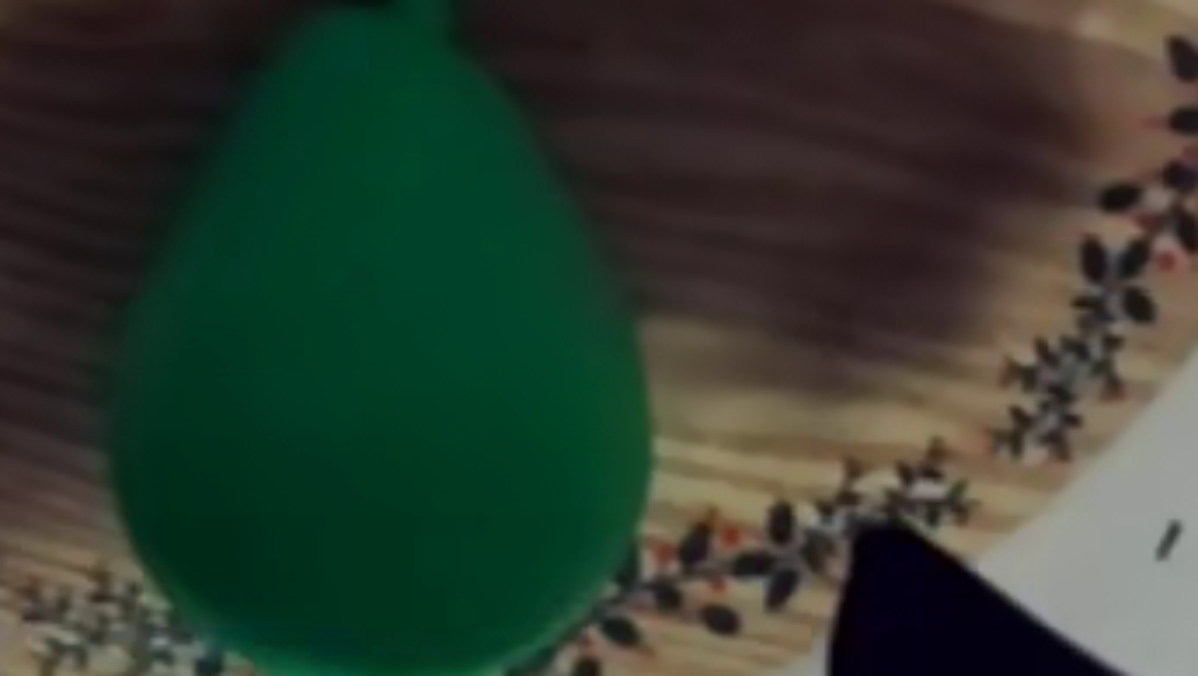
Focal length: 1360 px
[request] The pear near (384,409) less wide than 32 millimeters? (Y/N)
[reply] N
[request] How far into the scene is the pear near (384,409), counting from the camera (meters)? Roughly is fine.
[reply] It's roughly 0.14 meters from the lens.
